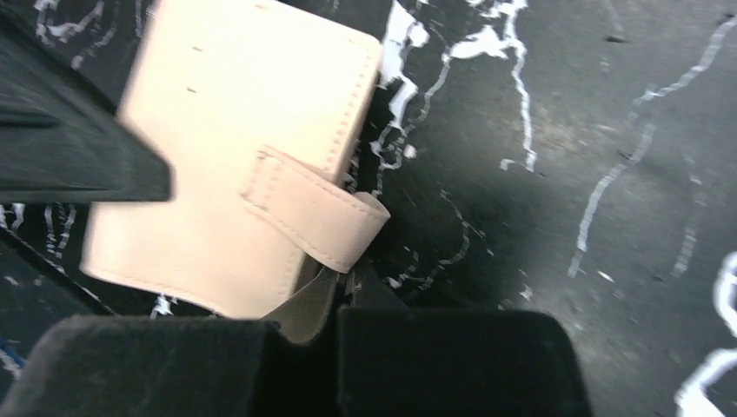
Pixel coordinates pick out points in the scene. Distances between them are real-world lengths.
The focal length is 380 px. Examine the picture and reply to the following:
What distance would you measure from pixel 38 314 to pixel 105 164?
18.3 centimetres

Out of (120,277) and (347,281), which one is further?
(120,277)

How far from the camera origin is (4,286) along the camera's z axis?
9.47 inches

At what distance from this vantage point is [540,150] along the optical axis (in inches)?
5.06

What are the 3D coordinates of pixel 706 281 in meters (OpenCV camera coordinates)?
(0.104, 0.021, 0.115)

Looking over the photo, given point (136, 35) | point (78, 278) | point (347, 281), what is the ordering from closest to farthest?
point (347, 281), point (136, 35), point (78, 278)

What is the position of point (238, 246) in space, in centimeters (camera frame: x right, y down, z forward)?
(-4.3, 1.1, 12.5)

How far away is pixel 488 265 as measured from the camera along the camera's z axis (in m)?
0.136

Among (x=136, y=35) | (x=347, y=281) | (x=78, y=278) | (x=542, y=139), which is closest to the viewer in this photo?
(x=347, y=281)

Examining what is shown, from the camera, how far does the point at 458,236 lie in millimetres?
140

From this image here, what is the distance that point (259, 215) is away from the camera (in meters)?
0.122

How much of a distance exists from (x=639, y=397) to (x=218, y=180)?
156 millimetres

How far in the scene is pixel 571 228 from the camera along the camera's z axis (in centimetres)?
12.7

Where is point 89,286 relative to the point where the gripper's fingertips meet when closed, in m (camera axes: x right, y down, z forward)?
(-0.151, 0.024, 0.062)

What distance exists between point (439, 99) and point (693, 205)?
88mm

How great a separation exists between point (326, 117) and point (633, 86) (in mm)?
98

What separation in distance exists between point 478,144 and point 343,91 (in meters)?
0.053

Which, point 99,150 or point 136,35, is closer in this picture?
point 99,150

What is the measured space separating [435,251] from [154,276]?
10.2 centimetres

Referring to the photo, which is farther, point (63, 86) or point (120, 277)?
point (120, 277)

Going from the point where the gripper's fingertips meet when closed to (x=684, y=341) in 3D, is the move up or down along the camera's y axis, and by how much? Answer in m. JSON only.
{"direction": "down", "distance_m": 0.023}

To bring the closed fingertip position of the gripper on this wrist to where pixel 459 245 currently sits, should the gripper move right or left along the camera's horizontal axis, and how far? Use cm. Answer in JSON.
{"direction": "right", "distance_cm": 4.1}

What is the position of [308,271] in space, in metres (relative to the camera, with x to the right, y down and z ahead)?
(-0.020, 0.020, 0.127)

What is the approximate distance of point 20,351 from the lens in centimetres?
23.8

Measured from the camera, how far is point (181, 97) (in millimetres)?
122

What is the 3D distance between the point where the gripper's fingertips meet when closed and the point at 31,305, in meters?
0.222

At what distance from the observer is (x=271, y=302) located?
12.5 centimetres
